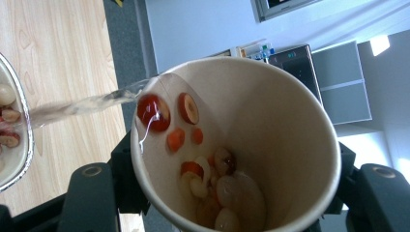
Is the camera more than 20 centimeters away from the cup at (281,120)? no
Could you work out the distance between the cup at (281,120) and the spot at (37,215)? 9.5 centimeters
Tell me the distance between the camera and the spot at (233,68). 9.7 centimeters
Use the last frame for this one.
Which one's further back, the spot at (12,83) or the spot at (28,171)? the spot at (28,171)
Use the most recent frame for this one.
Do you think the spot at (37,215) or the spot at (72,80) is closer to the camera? the spot at (37,215)
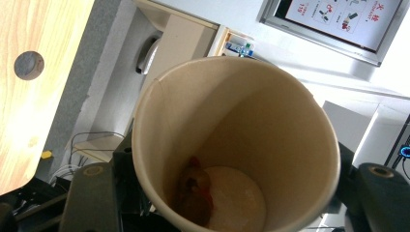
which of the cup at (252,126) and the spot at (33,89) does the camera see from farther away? the spot at (33,89)
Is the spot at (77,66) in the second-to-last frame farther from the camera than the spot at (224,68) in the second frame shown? yes
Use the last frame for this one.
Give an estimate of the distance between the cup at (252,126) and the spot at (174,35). 142.7 centimeters
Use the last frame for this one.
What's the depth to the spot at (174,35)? 142.0 centimeters
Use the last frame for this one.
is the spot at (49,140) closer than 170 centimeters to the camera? yes
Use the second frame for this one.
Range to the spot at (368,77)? 133.6 centimeters
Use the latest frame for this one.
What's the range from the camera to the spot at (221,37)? 137.5 centimeters
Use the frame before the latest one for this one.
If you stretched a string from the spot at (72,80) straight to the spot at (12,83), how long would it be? 20.9 centimeters
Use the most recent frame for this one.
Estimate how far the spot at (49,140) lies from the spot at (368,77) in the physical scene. 204.0 centimeters
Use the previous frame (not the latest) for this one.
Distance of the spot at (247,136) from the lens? 12.1 centimeters
